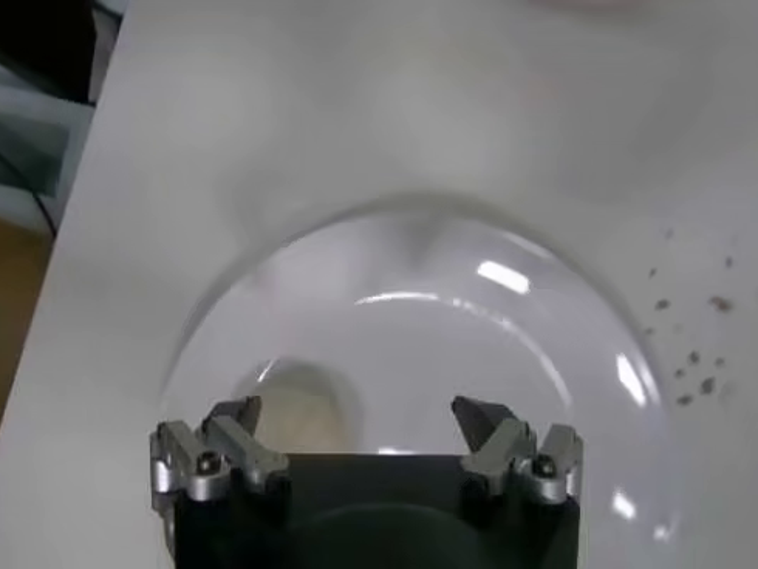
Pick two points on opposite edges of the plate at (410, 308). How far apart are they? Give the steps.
Actual size ≈ 29.7 cm
Opposite edges: (233, 283), (669, 439)
Size in the image = √((669 − 233)² + (439 − 283)²) = 463 px
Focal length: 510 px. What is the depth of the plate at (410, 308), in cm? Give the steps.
Distance = focal length × actual size / size in the image = 510 × 29.7 / 463 = 32.7 cm
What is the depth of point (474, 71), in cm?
35.5
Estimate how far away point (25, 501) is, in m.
0.32
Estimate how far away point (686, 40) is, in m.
0.36
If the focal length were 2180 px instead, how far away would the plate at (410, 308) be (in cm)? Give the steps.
Distance = focal length × actual size / size in the image = 2180 × 29.7 / 463 = 139.8 cm
